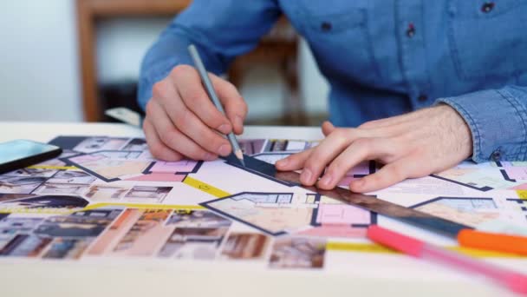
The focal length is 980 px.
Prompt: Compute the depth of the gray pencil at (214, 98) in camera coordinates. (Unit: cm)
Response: 92.0 cm

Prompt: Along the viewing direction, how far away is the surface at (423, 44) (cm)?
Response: 112.6 cm

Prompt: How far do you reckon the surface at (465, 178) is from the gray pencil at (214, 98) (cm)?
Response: 24.4 cm

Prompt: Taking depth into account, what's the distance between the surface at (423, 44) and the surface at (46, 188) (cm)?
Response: 49.8 cm

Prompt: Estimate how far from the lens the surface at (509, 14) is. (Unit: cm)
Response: 109.1 cm

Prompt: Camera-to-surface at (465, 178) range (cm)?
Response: 84.3 cm

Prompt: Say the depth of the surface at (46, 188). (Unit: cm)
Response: 82.6 cm

